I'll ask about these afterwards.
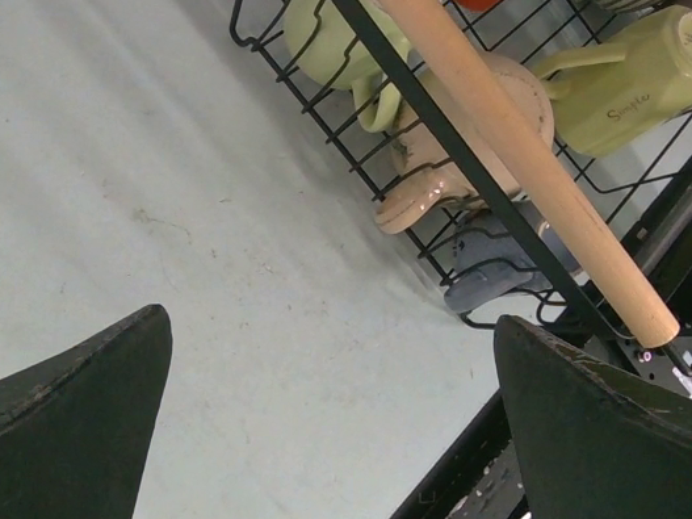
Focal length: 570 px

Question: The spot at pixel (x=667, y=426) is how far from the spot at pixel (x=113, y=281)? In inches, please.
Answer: 12.9 inches

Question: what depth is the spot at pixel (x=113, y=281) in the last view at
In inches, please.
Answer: 13.6 inches

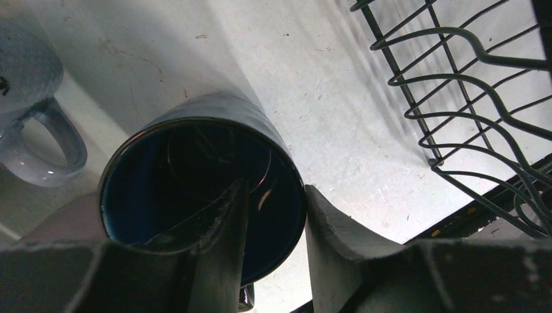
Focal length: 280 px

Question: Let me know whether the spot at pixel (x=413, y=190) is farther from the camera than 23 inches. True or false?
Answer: False

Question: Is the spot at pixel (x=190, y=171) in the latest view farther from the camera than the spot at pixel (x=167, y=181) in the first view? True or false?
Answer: False

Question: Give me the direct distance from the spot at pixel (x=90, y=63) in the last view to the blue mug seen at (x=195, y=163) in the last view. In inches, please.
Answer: 3.5 inches

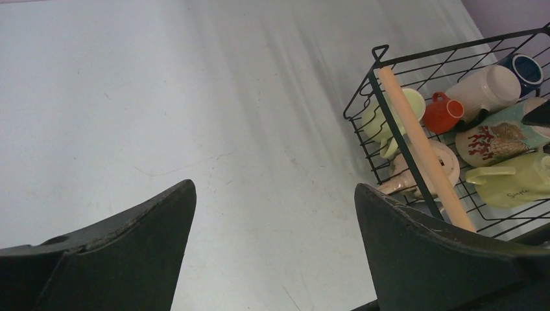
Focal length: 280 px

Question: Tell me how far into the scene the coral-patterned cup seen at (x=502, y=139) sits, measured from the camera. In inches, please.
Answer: 18.7 inches

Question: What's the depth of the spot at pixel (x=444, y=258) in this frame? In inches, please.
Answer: 2.7 inches

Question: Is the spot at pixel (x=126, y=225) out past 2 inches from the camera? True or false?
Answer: True

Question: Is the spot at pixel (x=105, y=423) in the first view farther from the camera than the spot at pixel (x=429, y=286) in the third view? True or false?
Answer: True

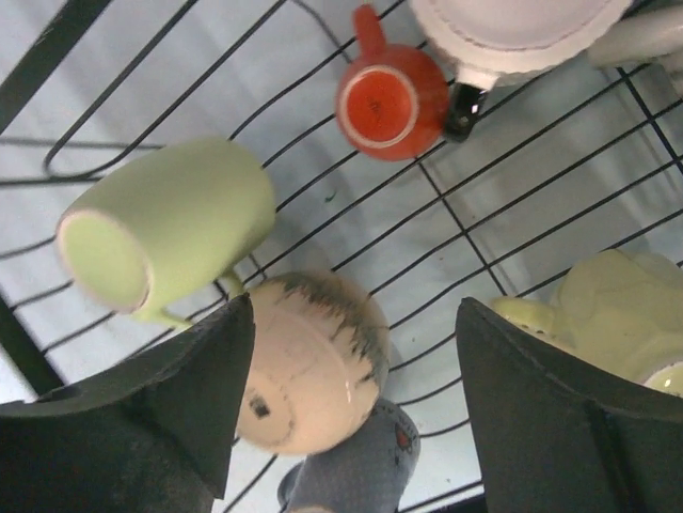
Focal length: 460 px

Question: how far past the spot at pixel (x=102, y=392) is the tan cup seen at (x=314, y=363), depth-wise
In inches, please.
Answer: 5.8 inches

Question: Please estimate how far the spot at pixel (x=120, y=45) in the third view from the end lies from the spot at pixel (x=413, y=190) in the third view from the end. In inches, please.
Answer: 9.8 inches

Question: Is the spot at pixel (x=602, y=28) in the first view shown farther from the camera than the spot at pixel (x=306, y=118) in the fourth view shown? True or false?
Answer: True

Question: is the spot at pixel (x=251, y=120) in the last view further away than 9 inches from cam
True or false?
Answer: True

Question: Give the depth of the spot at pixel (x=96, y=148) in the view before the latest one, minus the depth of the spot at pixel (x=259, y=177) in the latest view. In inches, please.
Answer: 7.2 inches

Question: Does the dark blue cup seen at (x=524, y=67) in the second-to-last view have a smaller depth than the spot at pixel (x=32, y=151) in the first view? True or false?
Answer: False

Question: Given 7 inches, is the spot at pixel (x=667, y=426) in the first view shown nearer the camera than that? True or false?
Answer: True

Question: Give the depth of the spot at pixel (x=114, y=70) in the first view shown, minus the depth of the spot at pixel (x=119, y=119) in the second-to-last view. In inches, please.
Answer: -4.8 inches

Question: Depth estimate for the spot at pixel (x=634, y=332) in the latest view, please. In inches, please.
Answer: 6.5 inches

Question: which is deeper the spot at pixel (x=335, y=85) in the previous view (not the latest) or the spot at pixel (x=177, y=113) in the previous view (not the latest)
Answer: The spot at pixel (x=335, y=85) in the previous view (not the latest)

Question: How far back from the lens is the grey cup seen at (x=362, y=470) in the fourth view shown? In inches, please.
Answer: 10.3 inches

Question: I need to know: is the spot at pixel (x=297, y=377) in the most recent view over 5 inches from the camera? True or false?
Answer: True

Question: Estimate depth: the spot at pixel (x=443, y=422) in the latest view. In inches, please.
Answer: 13.4 inches

